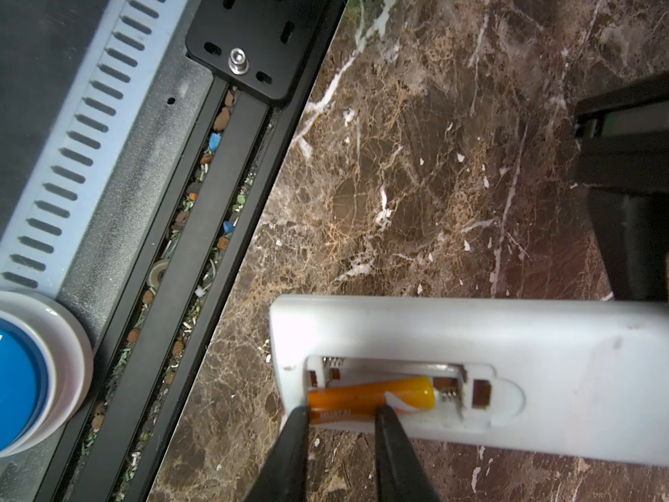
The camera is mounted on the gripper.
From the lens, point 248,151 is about 0.20 metres away.
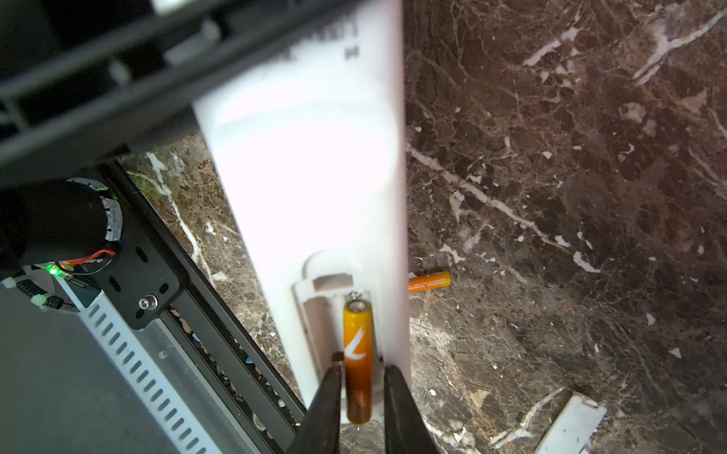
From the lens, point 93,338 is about 0.25 metres away.
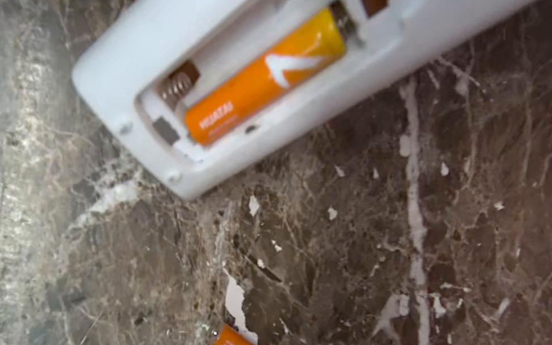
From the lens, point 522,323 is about 0.18 metres away.
